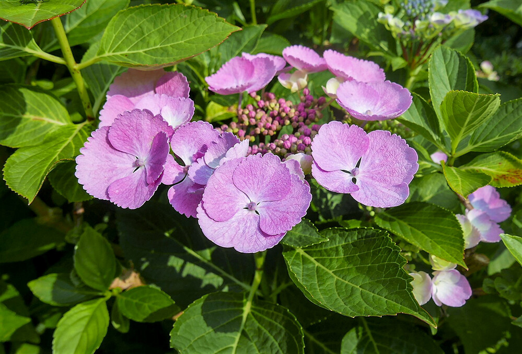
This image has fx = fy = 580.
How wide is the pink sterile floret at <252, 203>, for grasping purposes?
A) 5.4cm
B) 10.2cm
A) 5.4cm
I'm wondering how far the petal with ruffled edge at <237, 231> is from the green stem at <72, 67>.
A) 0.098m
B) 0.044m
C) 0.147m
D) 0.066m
C) 0.147m
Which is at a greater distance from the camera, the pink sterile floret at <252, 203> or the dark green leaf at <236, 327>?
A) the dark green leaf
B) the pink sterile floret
A) the dark green leaf
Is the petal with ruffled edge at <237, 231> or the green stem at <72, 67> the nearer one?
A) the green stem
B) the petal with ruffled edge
B) the petal with ruffled edge
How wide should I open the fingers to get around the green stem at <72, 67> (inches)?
0.2in.
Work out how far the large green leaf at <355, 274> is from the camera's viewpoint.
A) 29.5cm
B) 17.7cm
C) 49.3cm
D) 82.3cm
A) 29.5cm
